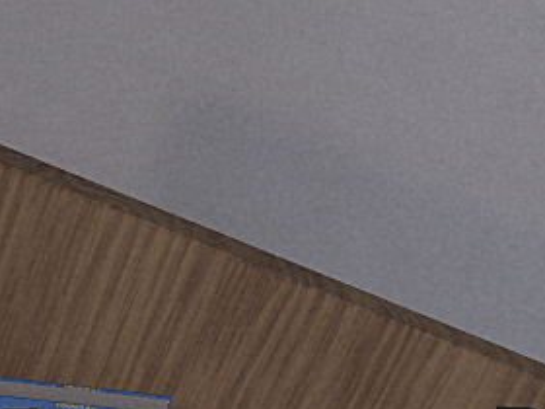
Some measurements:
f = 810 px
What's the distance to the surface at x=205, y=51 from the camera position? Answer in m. Approx. 0.992 meters.
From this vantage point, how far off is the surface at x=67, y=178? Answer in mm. Approx. 416 millimeters.
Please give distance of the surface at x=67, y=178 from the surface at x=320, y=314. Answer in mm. Approx. 150 millimeters.
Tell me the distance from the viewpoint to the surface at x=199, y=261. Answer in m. Approx. 0.413 meters.
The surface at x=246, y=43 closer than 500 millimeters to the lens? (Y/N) N.
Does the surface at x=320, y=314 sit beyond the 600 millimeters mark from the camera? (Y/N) N.
